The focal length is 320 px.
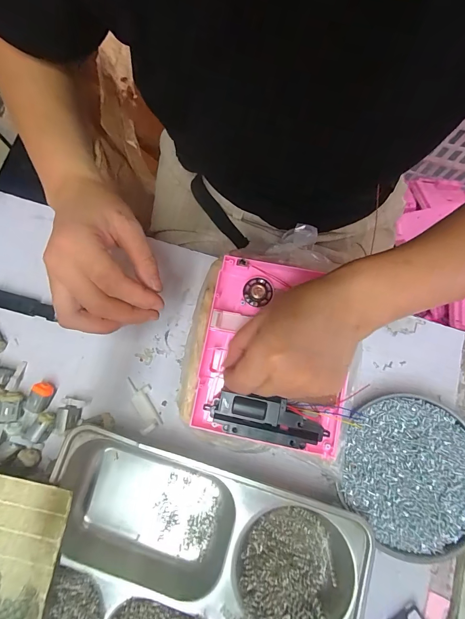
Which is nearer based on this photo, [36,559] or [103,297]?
[103,297]

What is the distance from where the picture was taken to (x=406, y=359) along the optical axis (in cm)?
34.1

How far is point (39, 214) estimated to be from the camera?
1.222ft

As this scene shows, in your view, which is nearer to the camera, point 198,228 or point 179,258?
point 179,258

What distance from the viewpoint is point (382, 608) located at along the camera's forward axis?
30.5 centimetres

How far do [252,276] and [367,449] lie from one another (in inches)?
7.67

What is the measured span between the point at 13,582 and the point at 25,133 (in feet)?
1.278

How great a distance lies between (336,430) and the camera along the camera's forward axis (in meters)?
0.294

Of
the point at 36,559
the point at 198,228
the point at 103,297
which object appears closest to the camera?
the point at 103,297

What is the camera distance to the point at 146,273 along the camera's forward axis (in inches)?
10.15

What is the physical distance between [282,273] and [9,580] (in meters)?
0.349

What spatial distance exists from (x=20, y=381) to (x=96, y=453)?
112 mm

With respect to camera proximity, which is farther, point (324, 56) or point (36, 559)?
point (324, 56)

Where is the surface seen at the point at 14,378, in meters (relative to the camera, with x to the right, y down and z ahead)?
(-0.227, 0.071, 0.339)

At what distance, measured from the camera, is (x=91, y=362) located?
0.349 meters

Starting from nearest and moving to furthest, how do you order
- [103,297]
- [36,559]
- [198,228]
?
[103,297], [36,559], [198,228]

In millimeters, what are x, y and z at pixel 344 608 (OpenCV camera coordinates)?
(91, 243, 277)

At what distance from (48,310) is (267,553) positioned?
1.055 ft

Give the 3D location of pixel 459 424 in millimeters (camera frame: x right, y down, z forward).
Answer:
(211, 106, 310)

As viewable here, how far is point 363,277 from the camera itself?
0.794 ft

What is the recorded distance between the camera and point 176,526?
0.314m

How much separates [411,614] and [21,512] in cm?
35.2

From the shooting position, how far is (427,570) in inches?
12.13
